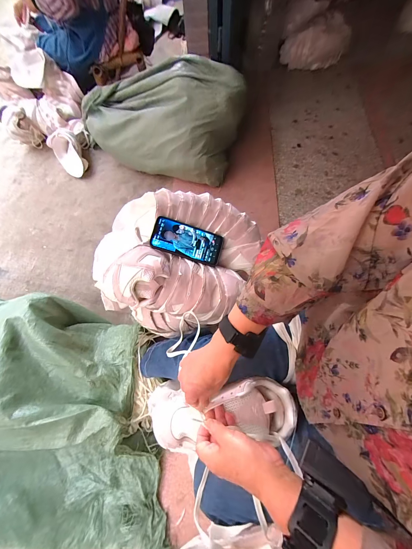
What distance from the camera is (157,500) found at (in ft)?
2.219

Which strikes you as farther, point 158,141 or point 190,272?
point 158,141

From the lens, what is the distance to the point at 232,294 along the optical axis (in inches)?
19.74

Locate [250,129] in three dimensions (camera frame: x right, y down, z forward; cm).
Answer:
(22.1, -72.5, 112.8)

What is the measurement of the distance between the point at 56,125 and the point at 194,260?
135.9 cm

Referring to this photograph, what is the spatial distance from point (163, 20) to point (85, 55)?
3.948 ft

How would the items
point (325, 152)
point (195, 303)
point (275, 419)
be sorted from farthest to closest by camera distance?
1. point (325, 152)
2. point (195, 303)
3. point (275, 419)

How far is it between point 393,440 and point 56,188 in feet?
5.259

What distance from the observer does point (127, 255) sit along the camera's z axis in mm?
482

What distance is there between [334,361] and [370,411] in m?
0.063

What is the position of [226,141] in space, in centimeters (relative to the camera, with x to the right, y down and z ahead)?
(9.9, -63.1, 107.0)

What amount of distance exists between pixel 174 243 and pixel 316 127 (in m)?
1.264

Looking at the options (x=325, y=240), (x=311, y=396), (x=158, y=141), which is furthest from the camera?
(x=158, y=141)

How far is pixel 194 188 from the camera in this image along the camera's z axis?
3.786 ft

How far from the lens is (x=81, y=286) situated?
1.002m

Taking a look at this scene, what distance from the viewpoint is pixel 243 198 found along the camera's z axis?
1099 mm

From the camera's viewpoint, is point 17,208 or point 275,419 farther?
point 17,208

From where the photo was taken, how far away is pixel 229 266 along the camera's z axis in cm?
57.8

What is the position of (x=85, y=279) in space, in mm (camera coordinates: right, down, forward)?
(-543, 21, 1017)

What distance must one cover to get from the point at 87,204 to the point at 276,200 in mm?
956

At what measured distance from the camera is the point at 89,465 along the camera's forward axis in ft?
2.235

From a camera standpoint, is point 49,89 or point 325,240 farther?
point 49,89

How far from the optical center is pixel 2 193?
1292mm
